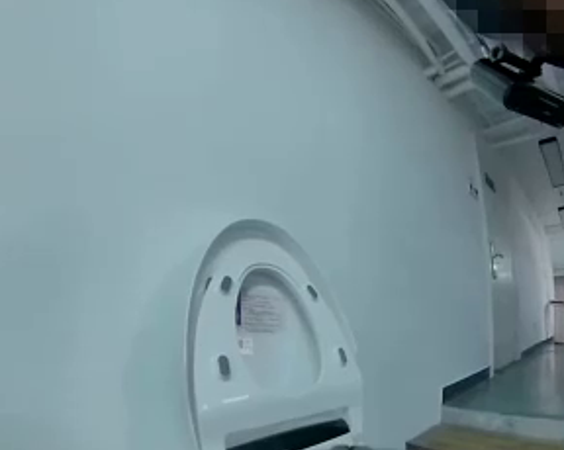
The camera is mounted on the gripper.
- For my depth test, please say which of point (271, 272) and point (525, 190) is the farther object.
= point (525, 190)
- How far from the camera would you say point (467, 372) is, in centimeters? Roughly is fine. Leave out the unit.
= 141
- What's the range from the camera to point (371, 388), in centimeters? Roughly is fine. Leave out the unit.
= 93
